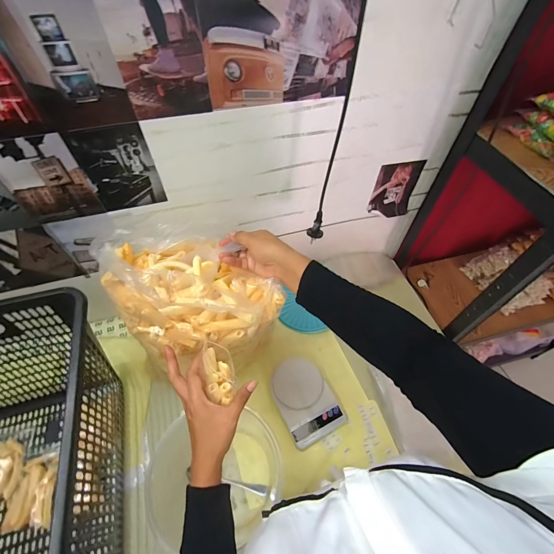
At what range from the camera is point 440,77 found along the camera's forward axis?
527 mm

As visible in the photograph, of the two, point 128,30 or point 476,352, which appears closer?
point 128,30

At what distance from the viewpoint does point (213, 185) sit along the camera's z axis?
0.598m

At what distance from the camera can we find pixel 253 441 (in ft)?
2.121

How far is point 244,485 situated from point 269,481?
52 millimetres

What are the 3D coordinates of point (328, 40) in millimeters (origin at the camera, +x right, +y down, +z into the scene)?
(78, -357, 441)

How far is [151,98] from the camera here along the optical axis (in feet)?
1.451

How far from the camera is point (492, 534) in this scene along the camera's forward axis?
198 millimetres

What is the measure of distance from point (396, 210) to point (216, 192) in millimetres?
481

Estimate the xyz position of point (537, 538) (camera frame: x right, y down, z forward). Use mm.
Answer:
(163, 163, 183)

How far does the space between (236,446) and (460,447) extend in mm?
471

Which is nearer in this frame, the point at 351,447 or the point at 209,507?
the point at 209,507

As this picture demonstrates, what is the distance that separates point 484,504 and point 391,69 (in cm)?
59.3

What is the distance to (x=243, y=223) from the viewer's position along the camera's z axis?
0.683 metres

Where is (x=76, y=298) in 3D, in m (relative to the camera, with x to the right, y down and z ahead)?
(-0.344, 0.036, 0.501)

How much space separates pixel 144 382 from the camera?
72.7 cm

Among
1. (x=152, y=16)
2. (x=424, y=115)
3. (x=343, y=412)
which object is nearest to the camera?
(x=152, y=16)

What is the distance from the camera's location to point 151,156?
51.4 cm

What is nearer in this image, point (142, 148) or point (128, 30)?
point (128, 30)

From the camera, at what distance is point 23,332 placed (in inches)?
21.71

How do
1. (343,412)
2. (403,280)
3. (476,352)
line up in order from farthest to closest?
(476,352) > (403,280) > (343,412)

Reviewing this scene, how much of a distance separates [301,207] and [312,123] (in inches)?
8.25

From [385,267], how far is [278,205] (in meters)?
0.409
